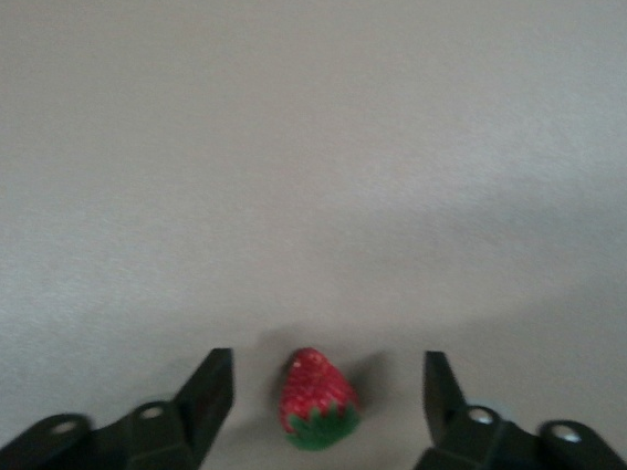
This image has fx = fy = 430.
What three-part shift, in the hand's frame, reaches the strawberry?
Left by 0.003 meters / down by 0.001 meters / back by 0.011 meters.
